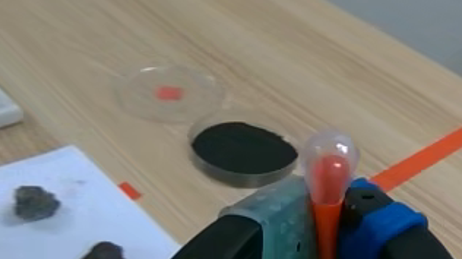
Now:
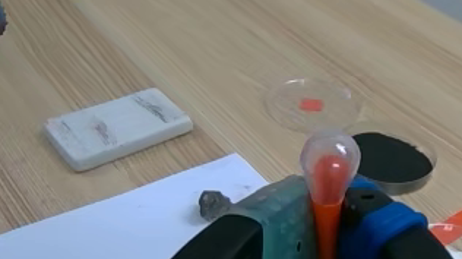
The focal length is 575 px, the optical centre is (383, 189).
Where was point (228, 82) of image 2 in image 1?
[76, 69]
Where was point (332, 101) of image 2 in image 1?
[194, 89]
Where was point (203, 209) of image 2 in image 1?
[19, 207]
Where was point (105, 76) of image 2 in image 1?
out of view
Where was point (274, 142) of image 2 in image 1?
[120, 133]
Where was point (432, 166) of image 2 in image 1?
[297, 156]
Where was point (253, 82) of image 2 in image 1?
[105, 69]
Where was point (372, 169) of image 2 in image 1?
[229, 160]
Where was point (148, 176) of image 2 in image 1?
out of view
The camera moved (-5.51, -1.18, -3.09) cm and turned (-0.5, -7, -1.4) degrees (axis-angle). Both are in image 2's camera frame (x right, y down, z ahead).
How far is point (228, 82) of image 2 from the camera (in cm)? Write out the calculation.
Match in image 1: (76, 69)
Lens distortion: too large to triangulate
Depth by eye ≈ 56.6 cm
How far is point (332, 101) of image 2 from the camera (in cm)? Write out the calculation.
Match in image 1: (194, 89)
Lens distortion: small
Without the rotation = (194, 89) rotated by (0.5, 7, 1.4) degrees = (271, 83)
Disparity in x = 271 - 332 = -61 px
Pixels from centre = 271 - 383 = -112 px
Depth = (focal length * move right - pixels from centre * move ahead) / disparity = (575 * (-5.51) - (-112) * (-3.09)) / (-61) = (-3168.25 - 346.08) / (-61) = -3514.33 / (-61) = 57.6 cm
